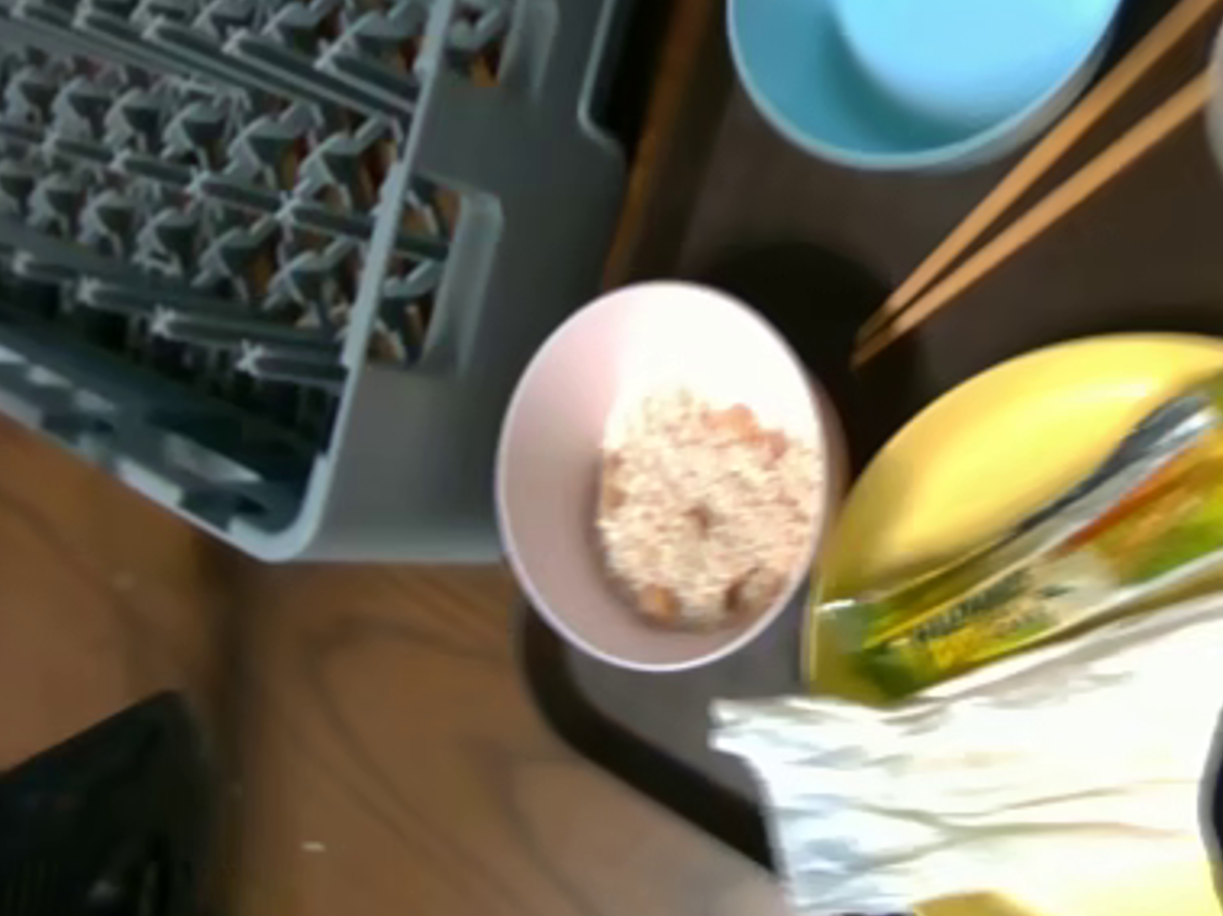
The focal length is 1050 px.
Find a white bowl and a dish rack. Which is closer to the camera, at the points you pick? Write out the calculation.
White bowl: at (666, 333), depth ≈ 34.9 cm
Dish rack: at (195, 172), depth ≈ 49.2 cm
Comparison: 34.9 < 49.2
Answer: white bowl
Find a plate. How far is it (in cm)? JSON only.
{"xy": [998, 446], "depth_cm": 31.4}
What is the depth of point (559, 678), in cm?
39.0
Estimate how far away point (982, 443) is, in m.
0.316
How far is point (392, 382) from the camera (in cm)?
33.3
